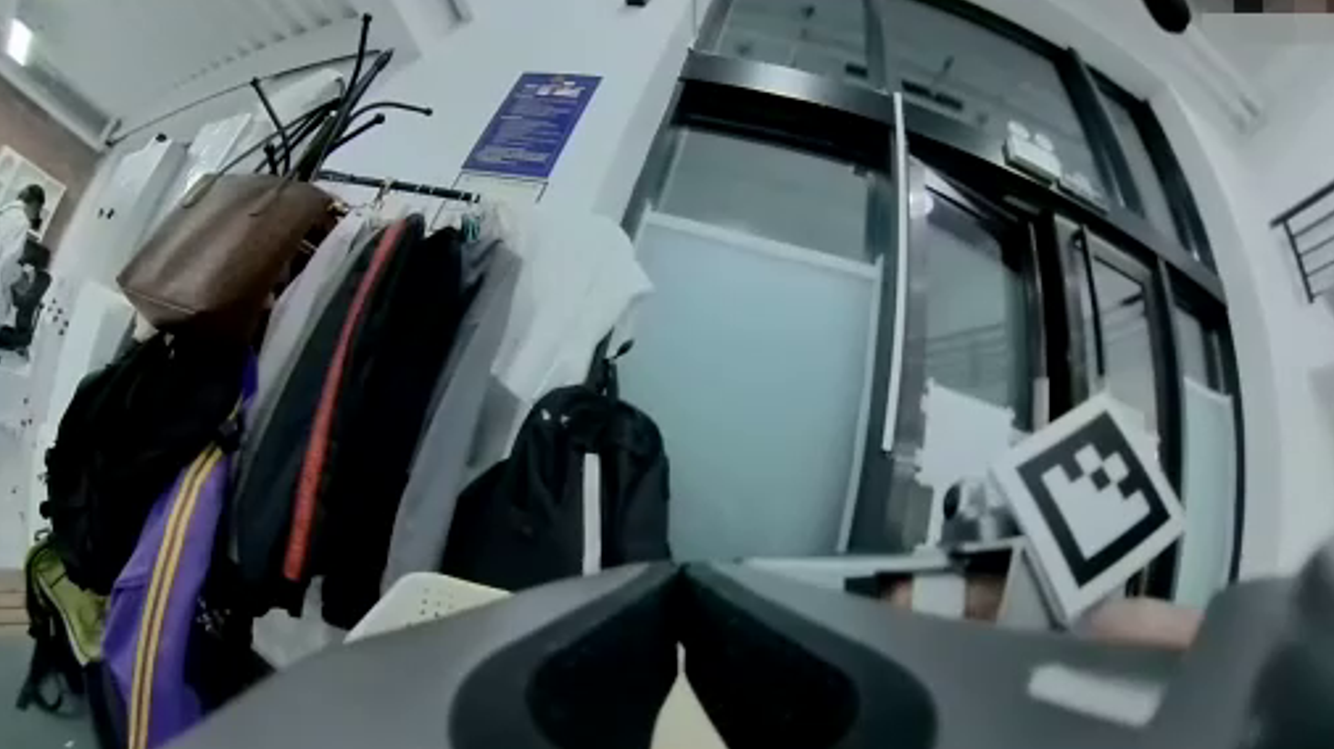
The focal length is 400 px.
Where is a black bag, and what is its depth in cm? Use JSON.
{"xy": [520, 534], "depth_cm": 45.9}
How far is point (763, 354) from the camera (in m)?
1.248
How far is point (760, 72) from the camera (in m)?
1.438
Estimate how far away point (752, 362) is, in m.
1.242
